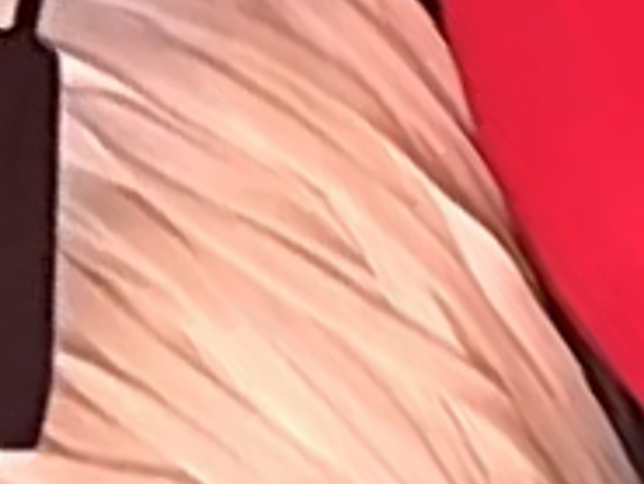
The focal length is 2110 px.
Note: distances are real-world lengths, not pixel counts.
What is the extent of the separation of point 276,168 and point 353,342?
35 millimetres

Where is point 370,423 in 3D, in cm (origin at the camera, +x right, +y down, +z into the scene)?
(0.9, 3.4, 39.3)

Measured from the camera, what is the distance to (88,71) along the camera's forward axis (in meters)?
0.39

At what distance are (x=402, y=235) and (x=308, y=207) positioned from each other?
1.8 cm

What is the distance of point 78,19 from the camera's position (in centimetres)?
39.3

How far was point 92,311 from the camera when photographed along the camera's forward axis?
0.38m

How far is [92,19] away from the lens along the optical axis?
15.50 inches

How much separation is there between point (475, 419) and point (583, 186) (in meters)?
0.05

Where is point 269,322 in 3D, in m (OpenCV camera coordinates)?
(-0.010, 0.015, 0.389)

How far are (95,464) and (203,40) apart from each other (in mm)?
82

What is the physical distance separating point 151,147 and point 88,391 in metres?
0.05

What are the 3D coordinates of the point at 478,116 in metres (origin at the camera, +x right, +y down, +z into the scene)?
(0.030, -0.024, 0.409)

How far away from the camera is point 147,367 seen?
0.39 m

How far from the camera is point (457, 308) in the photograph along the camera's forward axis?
0.40 metres

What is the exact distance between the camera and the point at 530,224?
1.333 feet

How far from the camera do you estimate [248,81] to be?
0.39 m

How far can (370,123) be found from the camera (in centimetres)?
39.5
